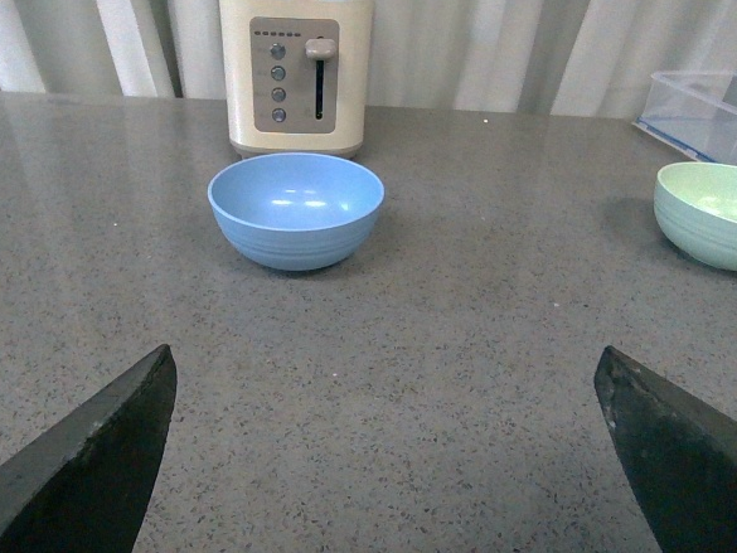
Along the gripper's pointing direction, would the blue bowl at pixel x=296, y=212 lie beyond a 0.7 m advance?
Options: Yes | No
No
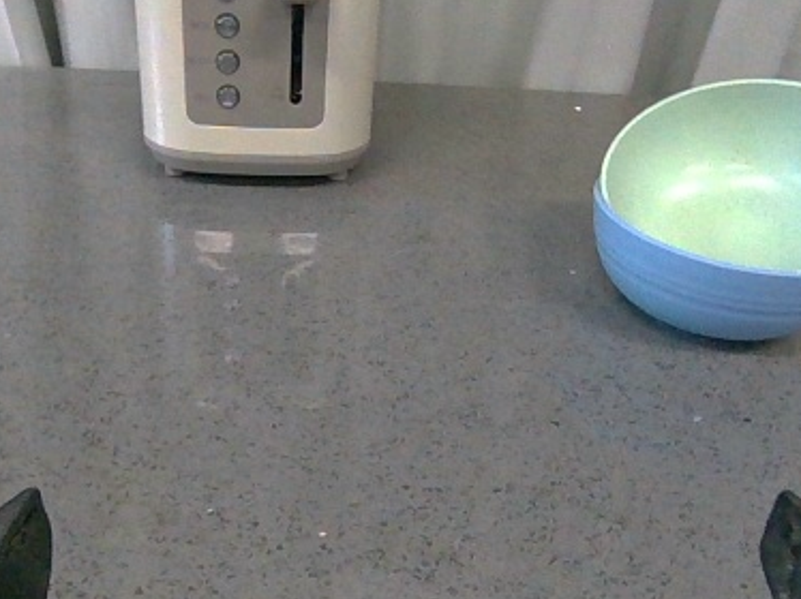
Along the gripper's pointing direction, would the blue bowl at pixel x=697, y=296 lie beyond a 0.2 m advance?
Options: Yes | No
Yes
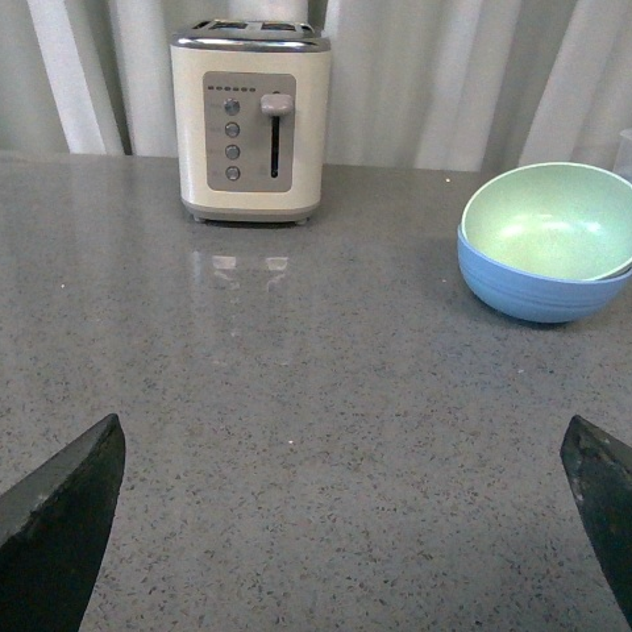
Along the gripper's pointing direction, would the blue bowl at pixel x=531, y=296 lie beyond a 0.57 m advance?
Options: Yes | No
No
